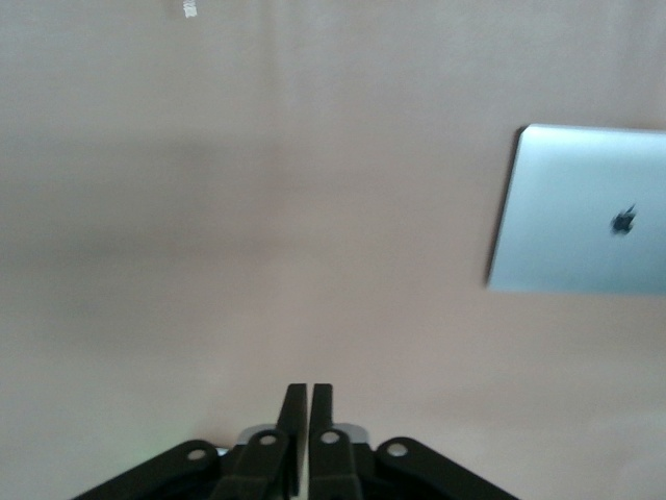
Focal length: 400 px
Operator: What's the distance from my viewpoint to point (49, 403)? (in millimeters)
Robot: 595 millimeters from the camera.
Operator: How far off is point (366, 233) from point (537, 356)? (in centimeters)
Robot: Straight line: 32.6 centimeters.
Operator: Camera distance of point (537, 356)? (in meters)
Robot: 0.593 meters.
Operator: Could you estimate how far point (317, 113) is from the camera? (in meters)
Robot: Maybe 0.447 meters.
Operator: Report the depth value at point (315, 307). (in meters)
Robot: I'd estimate 0.546 meters.
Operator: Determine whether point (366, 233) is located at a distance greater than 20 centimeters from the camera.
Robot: Yes
